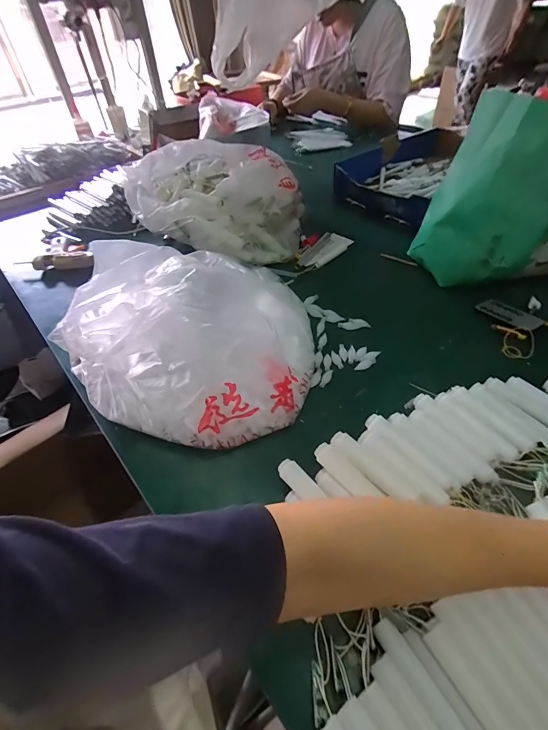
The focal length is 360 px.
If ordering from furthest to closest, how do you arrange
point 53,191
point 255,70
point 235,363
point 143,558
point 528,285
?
point 53,191, point 528,285, point 255,70, point 235,363, point 143,558

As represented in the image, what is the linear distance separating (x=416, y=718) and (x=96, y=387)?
1.398ft

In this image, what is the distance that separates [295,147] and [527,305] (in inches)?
34.84

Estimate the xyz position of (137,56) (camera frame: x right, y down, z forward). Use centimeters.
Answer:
(-43.6, -98.2, 113.8)

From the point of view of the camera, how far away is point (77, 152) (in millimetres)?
1080

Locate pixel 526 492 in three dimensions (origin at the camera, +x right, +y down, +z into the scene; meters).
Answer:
(0.225, 0.113, 0.318)

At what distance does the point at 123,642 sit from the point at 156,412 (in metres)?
0.258

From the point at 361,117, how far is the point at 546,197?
3.178ft

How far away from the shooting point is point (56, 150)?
1.020 metres

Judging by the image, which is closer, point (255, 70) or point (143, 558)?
point (143, 558)

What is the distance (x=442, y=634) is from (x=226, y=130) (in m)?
0.995

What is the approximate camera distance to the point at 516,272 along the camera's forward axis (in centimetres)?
53.5

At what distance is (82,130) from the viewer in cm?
124.1

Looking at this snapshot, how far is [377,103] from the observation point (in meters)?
1.120

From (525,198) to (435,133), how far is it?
1.800 feet

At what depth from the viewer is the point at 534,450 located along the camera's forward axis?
0.343 metres

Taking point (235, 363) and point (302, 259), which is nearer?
point (235, 363)

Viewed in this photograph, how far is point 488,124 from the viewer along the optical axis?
0.471 m

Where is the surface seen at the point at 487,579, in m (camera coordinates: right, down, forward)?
(0.129, 0.129, 0.216)

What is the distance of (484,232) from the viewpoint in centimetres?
49.8

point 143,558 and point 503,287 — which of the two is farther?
point 503,287

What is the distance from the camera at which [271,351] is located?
16.99 inches

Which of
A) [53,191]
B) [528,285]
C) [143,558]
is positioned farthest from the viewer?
[53,191]
